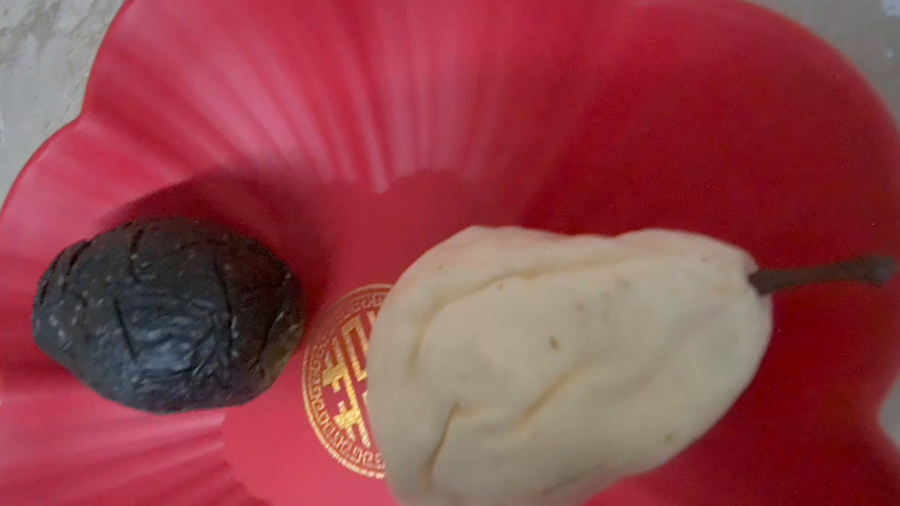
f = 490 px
Which way, left or right, should you tell someone standing behind the camera and facing the same way to turn so the dark avocado is straight ahead? left
From the camera's own point of view, is the dark avocado toward its right or left? left
A robot ignoring depth compares the image sizes of the beige pear and the dark avocado. Would it overestimate or underestimate the true size of the dark avocado relative to the beige pear? underestimate
Adding atmospheric haze in post, where far objects fade toward gray, which of the beige pear or the dark avocado would keep more of its original color? the beige pear
If this photo were flipped vertically, which side of the beige pear would the round gold emblem appear on, left or right? left
Taking error as where the robot ended minus where it should be, in image x increasing rightward: if it should be at the beige pear but ended at the round gold emblem, is the error negative or positive? negative
